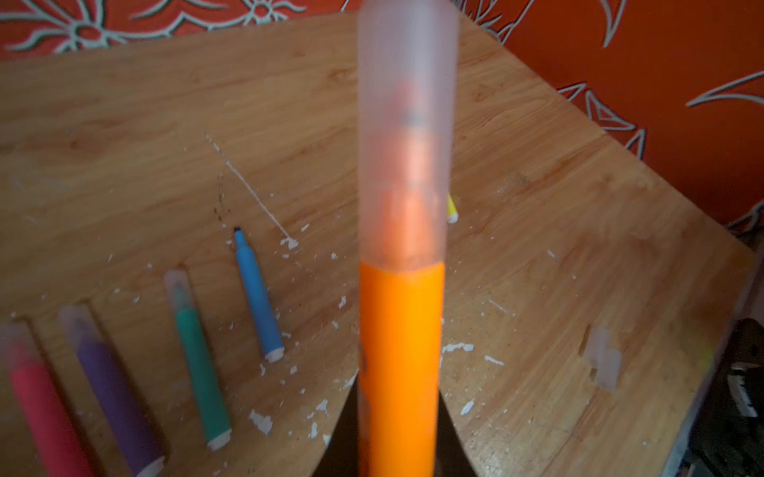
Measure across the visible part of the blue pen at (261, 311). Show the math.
True size ≈ 12.3 cm
Edge pixels: (236, 227), (276, 360)
Size in pixels = √((276 - 236)² + (360 - 227)²) = 139 px
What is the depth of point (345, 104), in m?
0.382
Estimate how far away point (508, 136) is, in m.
0.413
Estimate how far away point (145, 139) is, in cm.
29.6
